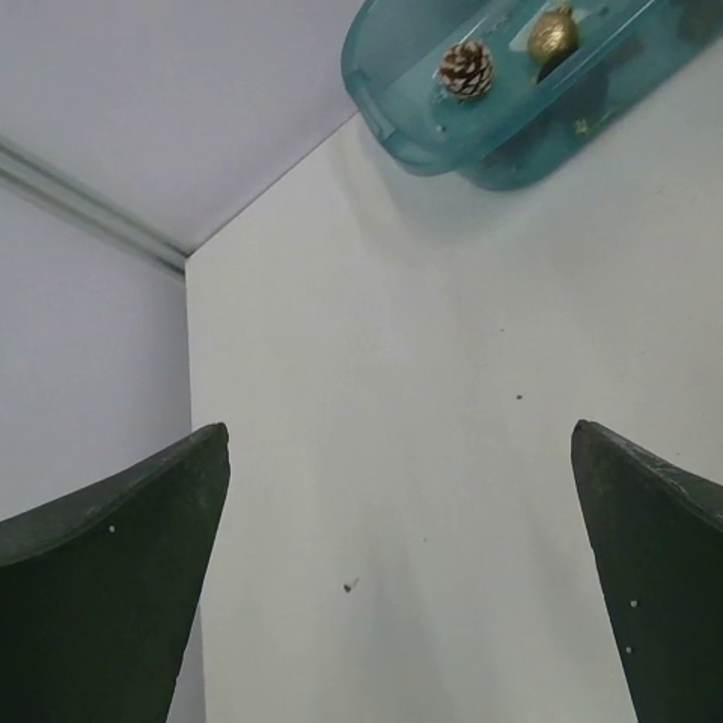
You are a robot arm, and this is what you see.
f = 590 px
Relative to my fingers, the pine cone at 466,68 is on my right.
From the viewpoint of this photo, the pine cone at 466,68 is 18.2 in away.
